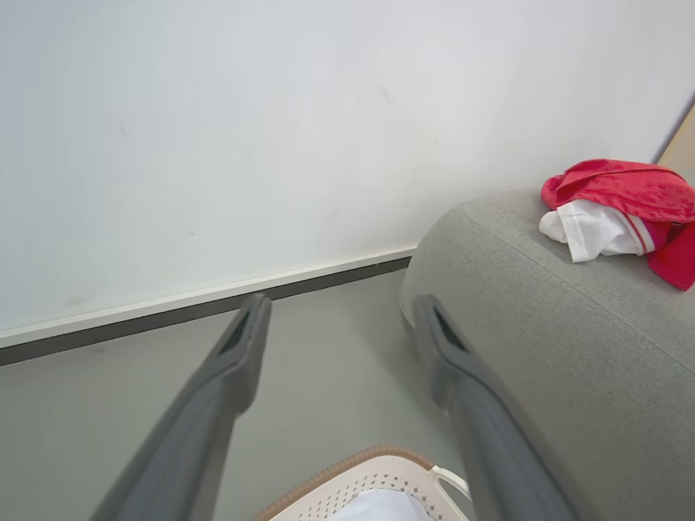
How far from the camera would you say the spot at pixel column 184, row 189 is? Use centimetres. ~55.5 centimetres.
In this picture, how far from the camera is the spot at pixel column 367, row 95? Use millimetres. ~630 millimetres.
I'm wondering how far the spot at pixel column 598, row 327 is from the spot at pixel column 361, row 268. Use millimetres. ~545 millimetres.
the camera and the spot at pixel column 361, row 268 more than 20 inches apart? Yes.
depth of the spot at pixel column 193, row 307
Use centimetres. ~68.1 centimetres.
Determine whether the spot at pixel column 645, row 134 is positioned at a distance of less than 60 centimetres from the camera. No.
